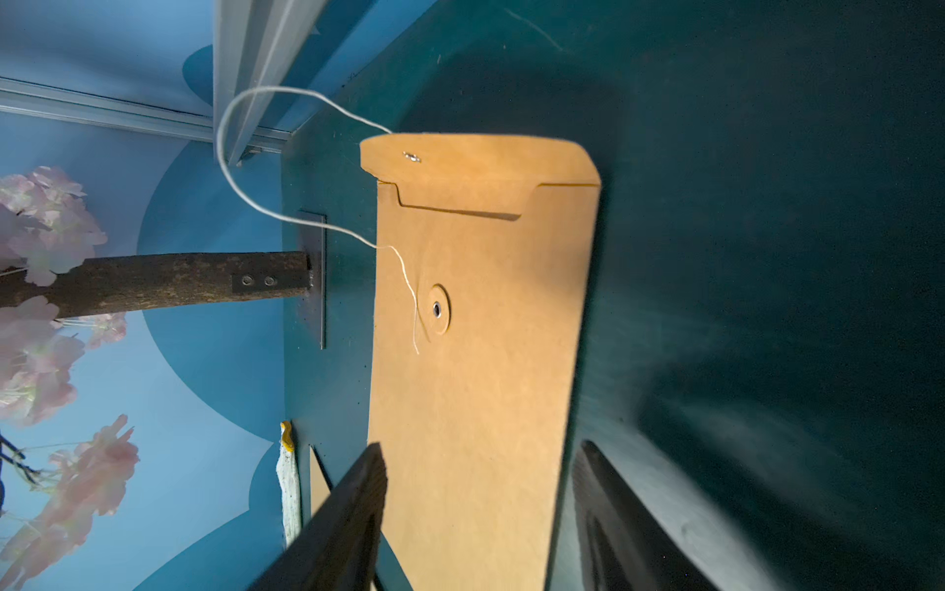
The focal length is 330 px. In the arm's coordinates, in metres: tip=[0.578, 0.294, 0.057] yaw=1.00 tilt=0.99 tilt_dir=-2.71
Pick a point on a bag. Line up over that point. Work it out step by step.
Bag: pixel (480, 333)
Going straight down, the gripper lands at: (559, 429)
Gap right in the image ≈ -0.043 m
Gap up in the image ≈ 0.027 m
Image right, in the arm's axes = (cos(yaw), sin(yaw)) = (cos(1.00), sin(1.00)) = (0.540, 0.841)
Image up, in the arm's axes = (-sin(yaw), cos(yaw)) = (-0.841, 0.540)
Move = gap right × image right + gap up × image up = -0.043 × (0.540, 0.841) + 0.027 × (-0.841, 0.540) = (-0.046, -0.022) m
Goal = tip + move = (0.578, 0.294) + (-0.046, -0.022) = (0.532, 0.272) m
Distance to move = √((-0.046)² + (-0.022)²) = 0.051 m
Lined up to begin with (within 0.02 m)? 0.051 ≥ 0.02, so no
